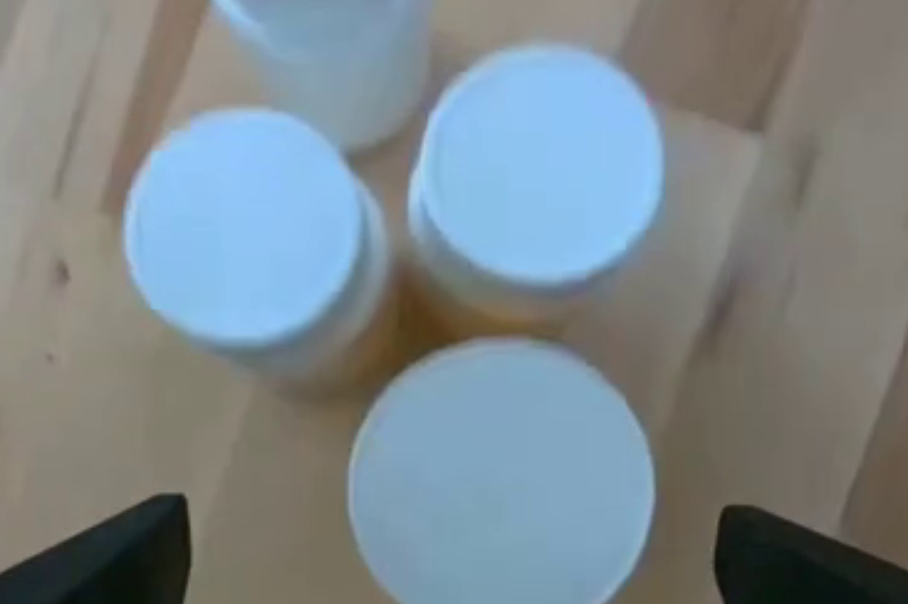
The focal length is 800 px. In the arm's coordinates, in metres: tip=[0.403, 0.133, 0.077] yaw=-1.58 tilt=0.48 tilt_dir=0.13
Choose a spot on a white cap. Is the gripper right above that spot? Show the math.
White cap: at (501, 461)
Where the gripper would land: (467, 542)
Gap right in the picture ≈ 0.005 m
Gap up in the picture ≈ 0.012 m
Picture right, in the arm's axes = (cos(yaw), sin(yaw)) = (cos(-1.58), sin(-1.58)) = (-0.009, -1.000)
Picture up, in the arm's axes = (-sin(yaw), cos(yaw)) = (1.000, -0.009)
Move = gap right * picture right + gap up * picture up = 0.005 * (-0.009, -1.000) + 0.012 * (1.000, -0.009) = (0.012, -0.005) m
Goal = tip + move = (0.403, 0.133) + (0.012, -0.005) = (0.415, 0.128) m
Distance to move = sqrt(0.012^2 + (-0.005)^2) = 0.013 m
Lined up (within 0.02 m)? 0.013 < 0.02, so yes
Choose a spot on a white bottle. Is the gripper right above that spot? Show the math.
White bottle: at (540, 164)
Where the gripper would land: (467, 542)
Gap right in the picture ≈ 0.011 m
Gap up in the picture ≈ 0.054 m
Picture right, in the arm's axes = (cos(yaw), sin(yaw)) = (cos(-1.58), sin(-1.58)) = (-0.009, -1.000)
Picture up, in the arm's axes = (-sin(yaw), cos(yaw)) = (1.000, -0.009)
Move = gap right * picture right + gap up * picture up = 0.011 * (-0.009, -1.000) + 0.054 * (1.000, -0.009) = (0.054, -0.011) m
Goal = tip + move = (0.403, 0.133) + (0.054, -0.011) = (0.457, 0.122) m
Distance to move = sqrt(0.054^2 + (-0.011)^2) = 0.055 m
Lined up (within 0.02 m)? 0.055 >= 0.02, so no
